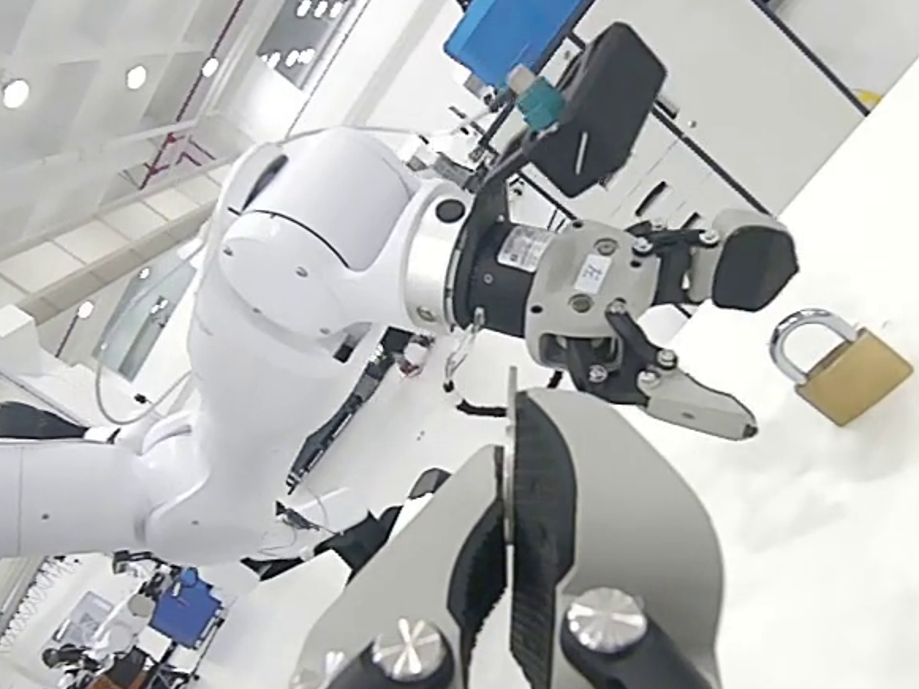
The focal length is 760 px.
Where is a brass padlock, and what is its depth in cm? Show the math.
Pixel: (862, 367)
Endpoints: (804, 399), (863, 327)
Span in pixels = sqrt((863 - 804)^2 + (399 - 327)^2) = 93 px
True span ≈ 4.3 cm
Depth = focal length * true span / span in pixels = 760 * 4.3 / 93 = 35.1 cm
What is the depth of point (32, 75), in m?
4.852
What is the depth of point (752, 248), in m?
0.361
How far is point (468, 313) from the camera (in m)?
0.383
